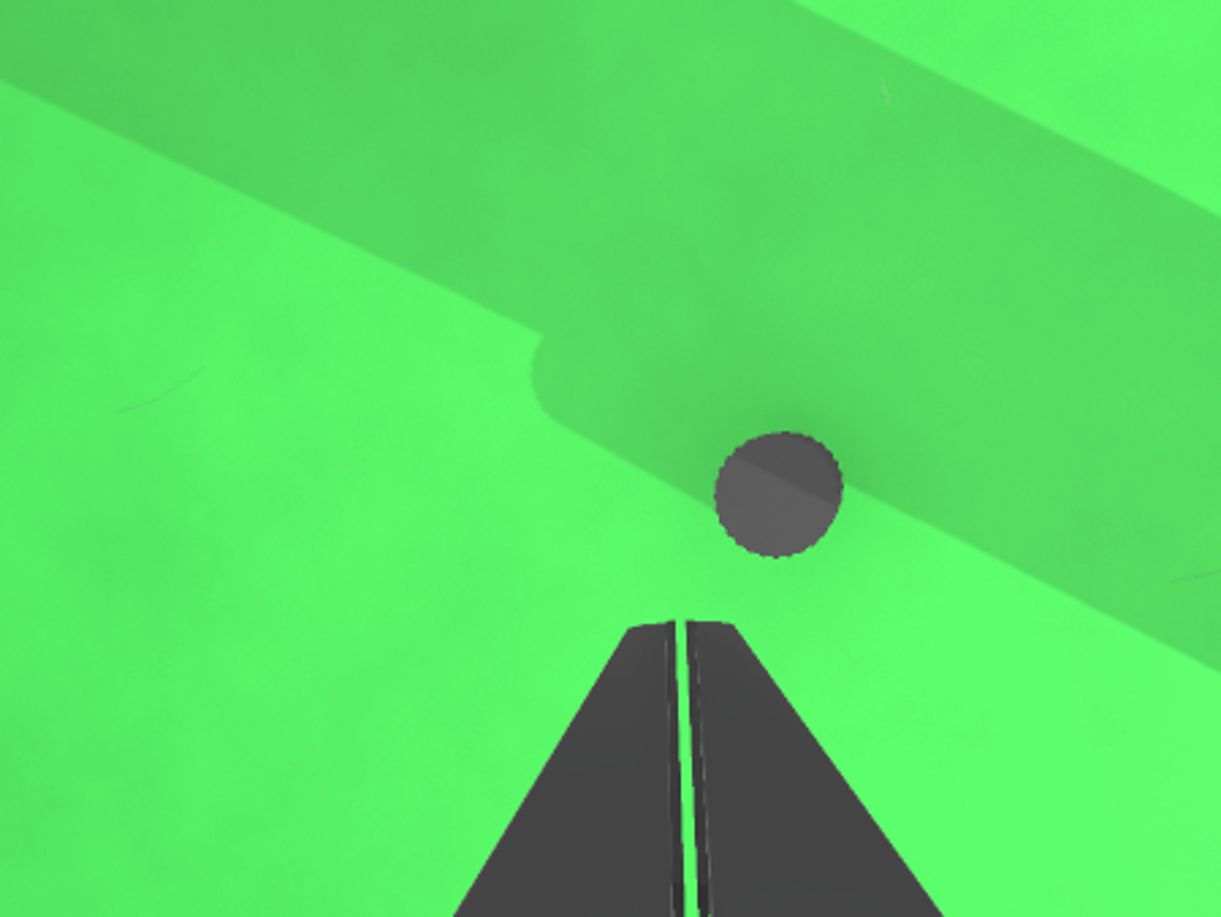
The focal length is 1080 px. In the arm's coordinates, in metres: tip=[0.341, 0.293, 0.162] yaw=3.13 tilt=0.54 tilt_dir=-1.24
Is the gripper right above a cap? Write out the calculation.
Cap: at (777, 495)
Spot straight below the gripper: (787, 521)
Gap right in the picture ≈ -0.002 m
Gap up in the picture ≈ 0.006 m
Picture right, in the arm's axes = (cos(yaw), sin(yaw)) = (cos(3.13), sin(3.13)) = (-1.000, 0.012)
Picture up, in the arm's axes = (-sin(yaw), cos(yaw)) = (-0.012, -1.000)
Move = gap right · picture right + gap up · picture up = -0.002 · (-1.000, 0.012) + 0.006 · (-0.012, -1.000) = (0.002, -0.006) m
Goal = tip + move = (0.341, 0.293) + (0.002, -0.006) = (0.343, 0.287) m
Length of the move = √(0.002² + (-0.006)²) = 0.006 m
Lined up (within 0.02 m)? 0.006 < 0.02, so yes
